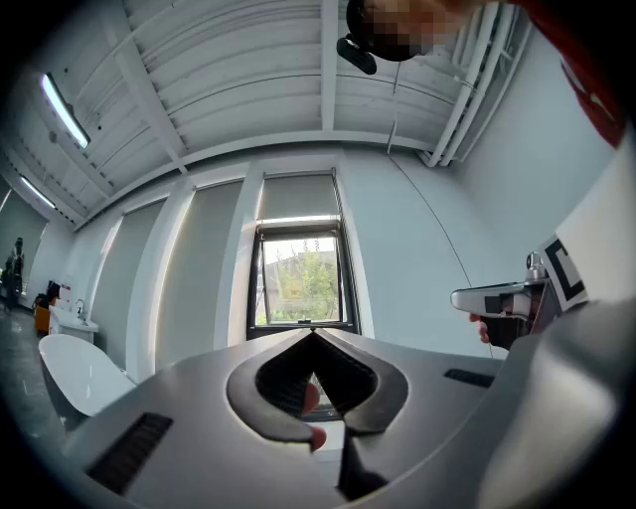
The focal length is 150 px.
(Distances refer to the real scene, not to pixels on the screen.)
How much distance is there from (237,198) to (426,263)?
66.99 inches

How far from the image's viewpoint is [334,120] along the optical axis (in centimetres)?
119.0

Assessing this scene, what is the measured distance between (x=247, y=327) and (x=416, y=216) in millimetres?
1449

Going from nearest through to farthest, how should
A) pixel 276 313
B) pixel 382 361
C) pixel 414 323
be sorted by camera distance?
1. pixel 382 361
2. pixel 414 323
3. pixel 276 313

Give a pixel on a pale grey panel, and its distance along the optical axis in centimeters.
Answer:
(297,198), 133.6 centimeters

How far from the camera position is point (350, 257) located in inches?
42.98

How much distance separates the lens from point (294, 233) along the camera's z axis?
4.105 feet

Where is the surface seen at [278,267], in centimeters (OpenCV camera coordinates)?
(-33.4, 11.5, 132.1)

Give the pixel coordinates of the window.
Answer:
(304, 274)

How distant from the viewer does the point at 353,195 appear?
1.064 metres

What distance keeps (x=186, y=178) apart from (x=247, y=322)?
175.0 cm

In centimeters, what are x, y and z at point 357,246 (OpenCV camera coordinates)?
(25.9, -5.7, 92.0)

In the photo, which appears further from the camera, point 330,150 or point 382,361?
point 330,150

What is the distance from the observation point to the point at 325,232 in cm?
124.3

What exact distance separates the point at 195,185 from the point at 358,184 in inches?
71.89

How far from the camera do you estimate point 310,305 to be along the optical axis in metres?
1.307

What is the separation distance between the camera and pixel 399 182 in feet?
3.786

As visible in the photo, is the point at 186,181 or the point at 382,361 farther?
the point at 186,181

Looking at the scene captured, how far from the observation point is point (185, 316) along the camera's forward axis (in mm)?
886
